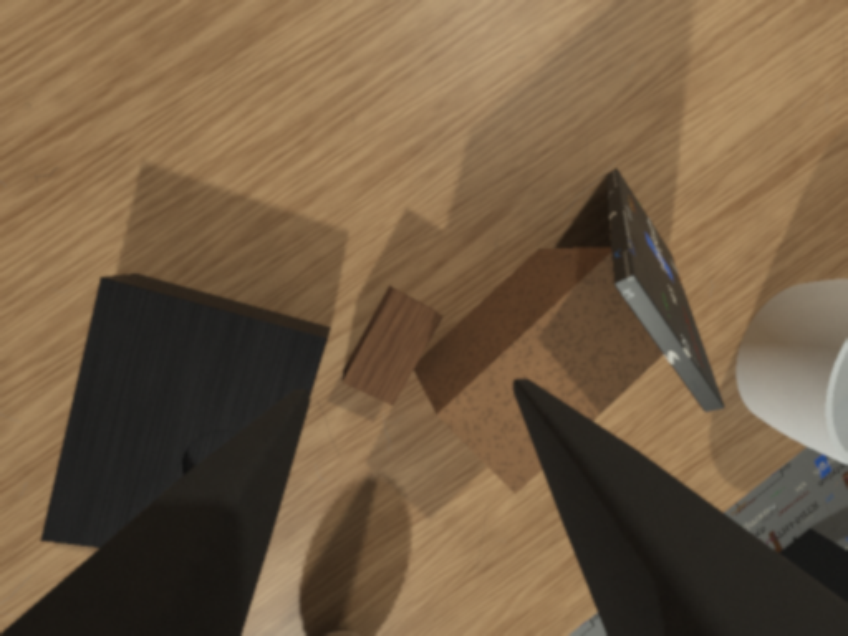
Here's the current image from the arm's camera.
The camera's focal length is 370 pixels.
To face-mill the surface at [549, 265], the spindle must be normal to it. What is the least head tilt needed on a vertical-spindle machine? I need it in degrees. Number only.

90

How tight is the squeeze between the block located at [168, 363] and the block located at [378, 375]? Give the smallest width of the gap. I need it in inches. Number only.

0.5

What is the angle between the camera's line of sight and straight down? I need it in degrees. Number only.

15

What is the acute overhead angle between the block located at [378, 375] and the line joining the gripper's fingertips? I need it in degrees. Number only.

58

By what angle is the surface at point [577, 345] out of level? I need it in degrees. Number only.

0

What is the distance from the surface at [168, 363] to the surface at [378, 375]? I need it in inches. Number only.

3.4

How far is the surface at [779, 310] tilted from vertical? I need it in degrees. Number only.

11

